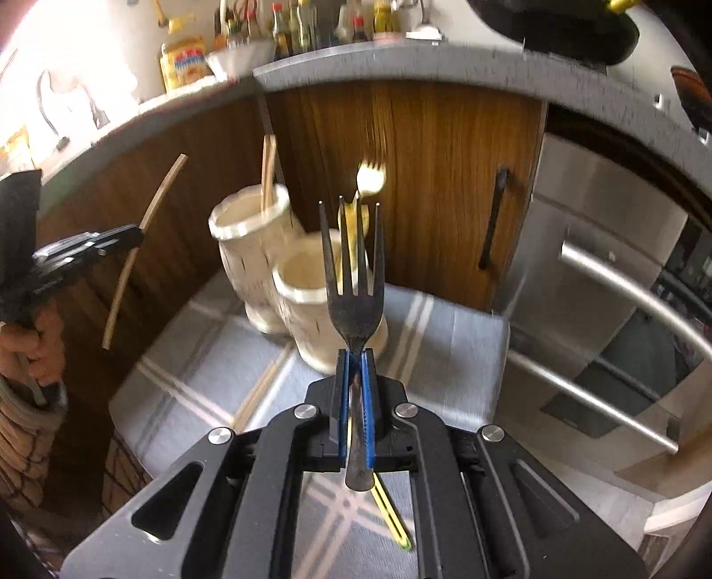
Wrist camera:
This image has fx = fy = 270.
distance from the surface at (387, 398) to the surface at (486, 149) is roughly 29.3 cm
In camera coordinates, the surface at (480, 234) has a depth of 33.3 cm.
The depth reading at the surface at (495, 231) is 31.3 cm.
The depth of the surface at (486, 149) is 25.4 cm.
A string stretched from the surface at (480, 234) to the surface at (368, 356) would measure 29.2 cm.
